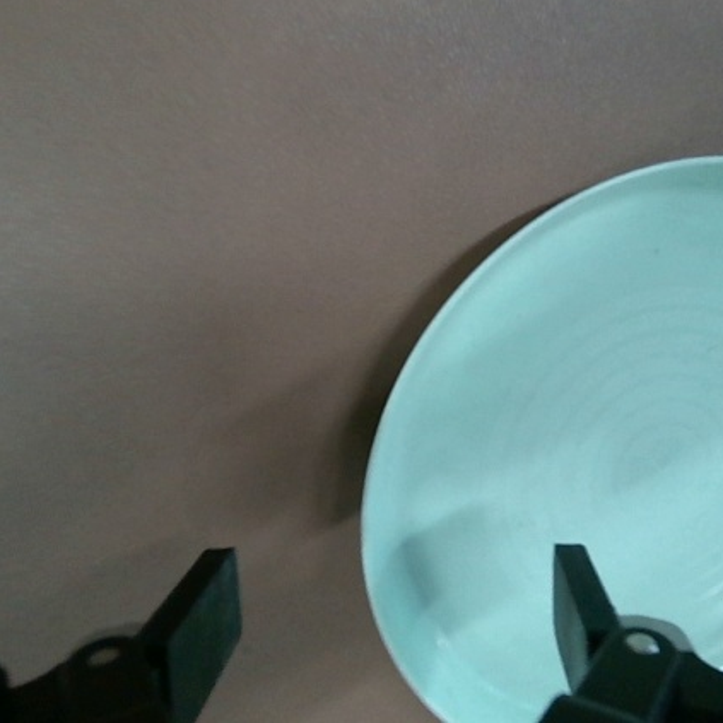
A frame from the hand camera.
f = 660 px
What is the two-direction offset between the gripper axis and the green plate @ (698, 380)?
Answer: 8.6 centimetres to the right, 4.2 centimetres up
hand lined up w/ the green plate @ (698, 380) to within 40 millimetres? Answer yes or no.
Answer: no
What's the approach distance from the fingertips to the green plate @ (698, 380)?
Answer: around 3.3 centimetres
